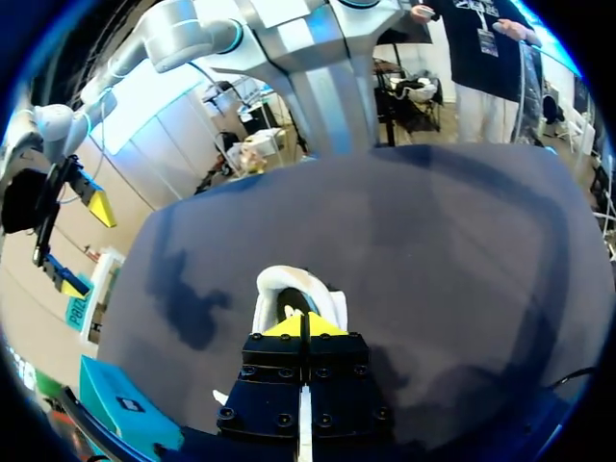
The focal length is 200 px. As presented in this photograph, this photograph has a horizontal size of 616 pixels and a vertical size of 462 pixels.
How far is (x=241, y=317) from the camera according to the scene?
0.991 ft

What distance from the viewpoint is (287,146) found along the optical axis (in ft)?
7.583

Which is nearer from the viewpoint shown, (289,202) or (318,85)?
(289,202)

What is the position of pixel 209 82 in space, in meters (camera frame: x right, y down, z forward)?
(-1.369, -2.175, 2.020)

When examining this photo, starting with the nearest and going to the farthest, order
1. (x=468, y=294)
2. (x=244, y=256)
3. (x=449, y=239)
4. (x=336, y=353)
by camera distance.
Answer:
(x=336, y=353) < (x=468, y=294) < (x=449, y=239) < (x=244, y=256)

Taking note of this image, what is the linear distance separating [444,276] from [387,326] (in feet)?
0.345

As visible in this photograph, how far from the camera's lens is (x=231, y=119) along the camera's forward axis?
2370 millimetres

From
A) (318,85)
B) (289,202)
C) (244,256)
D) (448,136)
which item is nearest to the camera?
(244,256)

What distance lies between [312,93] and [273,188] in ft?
1.298

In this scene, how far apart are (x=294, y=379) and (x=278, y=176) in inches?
19.12

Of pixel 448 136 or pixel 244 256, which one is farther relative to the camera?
pixel 448 136

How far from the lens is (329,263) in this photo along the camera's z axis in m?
0.308

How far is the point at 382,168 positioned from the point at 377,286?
0.838 feet

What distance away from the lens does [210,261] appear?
0.405 m

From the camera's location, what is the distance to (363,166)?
1.368 ft

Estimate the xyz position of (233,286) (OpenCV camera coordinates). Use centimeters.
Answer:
(-13.1, 9.1, 34.4)

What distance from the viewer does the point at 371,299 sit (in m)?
0.253

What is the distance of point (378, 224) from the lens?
318mm

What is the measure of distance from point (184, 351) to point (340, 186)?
45.4cm

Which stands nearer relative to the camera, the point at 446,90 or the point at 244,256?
the point at 244,256

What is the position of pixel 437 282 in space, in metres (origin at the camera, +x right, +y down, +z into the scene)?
(0.178, 0.063, 0.230)

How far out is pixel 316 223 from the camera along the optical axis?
14.37 inches

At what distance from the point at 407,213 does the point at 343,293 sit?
17.1cm
